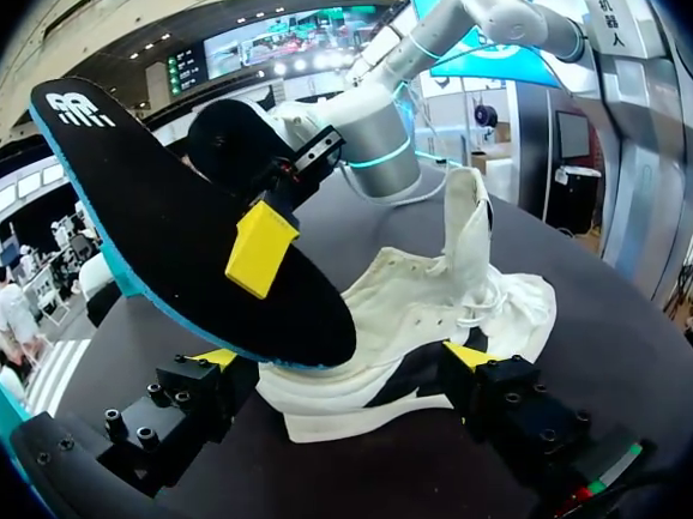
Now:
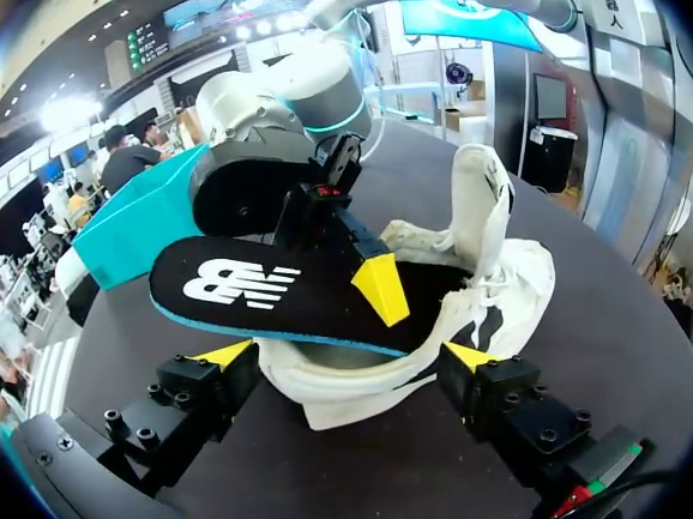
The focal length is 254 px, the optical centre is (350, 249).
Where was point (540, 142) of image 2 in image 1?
[564, 182]
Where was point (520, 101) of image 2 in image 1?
[544, 140]
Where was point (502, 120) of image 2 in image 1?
[527, 161]
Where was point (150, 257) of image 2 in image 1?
hidden
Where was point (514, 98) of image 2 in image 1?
[538, 138]
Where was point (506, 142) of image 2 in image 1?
[531, 183]
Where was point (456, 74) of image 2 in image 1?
[480, 116]
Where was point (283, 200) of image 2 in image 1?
moved
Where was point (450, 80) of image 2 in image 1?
[478, 123]
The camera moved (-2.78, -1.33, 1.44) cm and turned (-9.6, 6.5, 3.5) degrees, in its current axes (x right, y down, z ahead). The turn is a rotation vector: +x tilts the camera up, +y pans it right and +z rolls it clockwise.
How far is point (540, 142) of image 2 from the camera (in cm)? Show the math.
Match in image 1: (564, 182)
Lens distortion: too large to triangulate
Estimated depth ≈ 142.3 cm
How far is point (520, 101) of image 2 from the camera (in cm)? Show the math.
Match in image 1: (544, 140)
Lens distortion: too large to triangulate
Estimated depth ≈ 135.0 cm
